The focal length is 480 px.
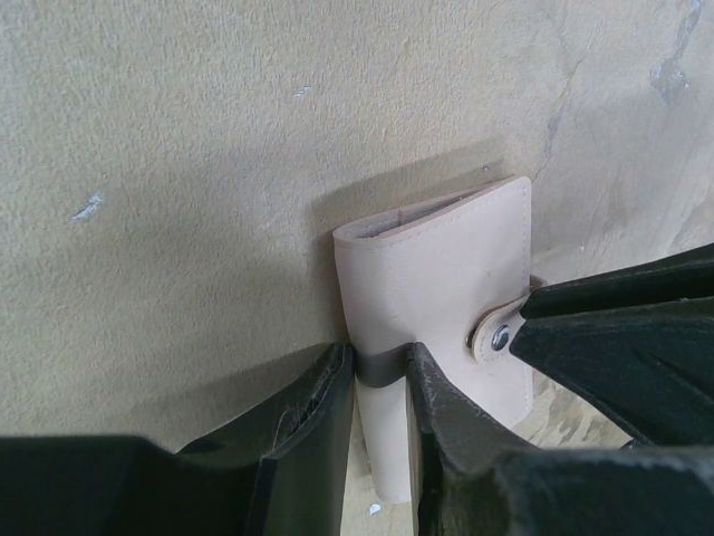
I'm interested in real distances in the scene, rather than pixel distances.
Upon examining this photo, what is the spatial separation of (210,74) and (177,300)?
5.4cm

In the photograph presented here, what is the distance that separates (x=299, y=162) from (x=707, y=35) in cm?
21.6

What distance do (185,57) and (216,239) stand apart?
4.1 cm

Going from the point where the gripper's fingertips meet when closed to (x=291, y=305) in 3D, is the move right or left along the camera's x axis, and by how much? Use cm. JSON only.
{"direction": "left", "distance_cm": 2.5}

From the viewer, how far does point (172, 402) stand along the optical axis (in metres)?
0.130

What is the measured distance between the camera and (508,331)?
165 millimetres

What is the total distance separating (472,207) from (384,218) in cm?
2.7

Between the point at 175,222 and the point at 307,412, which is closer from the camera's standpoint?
the point at 307,412

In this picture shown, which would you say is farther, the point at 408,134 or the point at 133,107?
the point at 408,134

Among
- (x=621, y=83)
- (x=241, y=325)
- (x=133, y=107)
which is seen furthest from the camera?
(x=621, y=83)

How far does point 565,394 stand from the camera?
0.248 metres

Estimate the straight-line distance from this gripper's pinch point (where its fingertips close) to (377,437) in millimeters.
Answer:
33

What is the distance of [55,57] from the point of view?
9.5 centimetres

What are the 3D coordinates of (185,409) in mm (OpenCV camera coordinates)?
(-46, 38, 133)

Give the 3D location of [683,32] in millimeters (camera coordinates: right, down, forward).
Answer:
(145, -105, 199)

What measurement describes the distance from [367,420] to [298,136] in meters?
0.093

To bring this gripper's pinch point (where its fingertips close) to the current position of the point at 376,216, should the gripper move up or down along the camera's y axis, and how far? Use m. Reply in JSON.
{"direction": "up", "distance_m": 0.042}

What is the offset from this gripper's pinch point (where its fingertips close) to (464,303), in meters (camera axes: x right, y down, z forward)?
(0.028, -0.015, 0.004)

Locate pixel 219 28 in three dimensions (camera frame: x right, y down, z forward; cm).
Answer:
(-3.0, -5.2, 10.7)

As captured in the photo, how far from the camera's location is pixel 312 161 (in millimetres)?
129

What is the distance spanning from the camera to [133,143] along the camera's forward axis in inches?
4.18

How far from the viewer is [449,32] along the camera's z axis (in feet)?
0.449

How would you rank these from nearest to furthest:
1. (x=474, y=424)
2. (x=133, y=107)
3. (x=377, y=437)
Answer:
(x=474, y=424) < (x=133, y=107) < (x=377, y=437)

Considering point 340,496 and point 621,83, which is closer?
point 340,496

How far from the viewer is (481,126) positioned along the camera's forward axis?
0.509ft

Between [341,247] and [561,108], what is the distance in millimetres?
106

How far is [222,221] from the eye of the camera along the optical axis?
0.122 metres
